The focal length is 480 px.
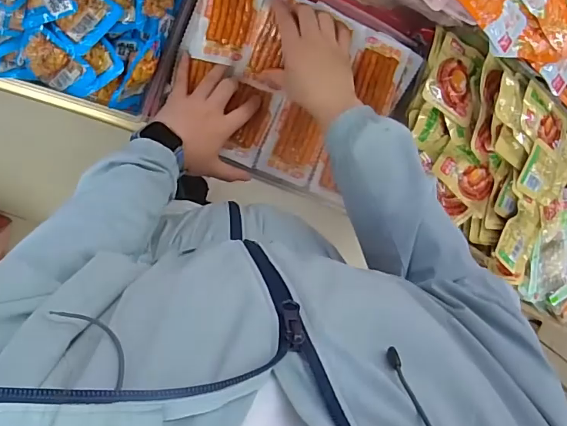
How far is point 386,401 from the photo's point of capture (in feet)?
0.71

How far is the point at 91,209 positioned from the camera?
14.70 inches

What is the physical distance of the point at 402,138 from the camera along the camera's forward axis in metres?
0.48

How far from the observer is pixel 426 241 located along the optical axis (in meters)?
0.41

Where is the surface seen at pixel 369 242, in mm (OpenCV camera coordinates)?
(86, 27, 464)

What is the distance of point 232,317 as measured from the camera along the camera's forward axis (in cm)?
23.7

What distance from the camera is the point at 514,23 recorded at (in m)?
0.51

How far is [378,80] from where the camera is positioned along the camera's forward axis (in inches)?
23.84

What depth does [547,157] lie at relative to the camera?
1.944 ft

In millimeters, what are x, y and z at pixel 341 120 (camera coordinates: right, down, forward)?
(62, -95, 488)

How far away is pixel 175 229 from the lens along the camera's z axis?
1.546 ft
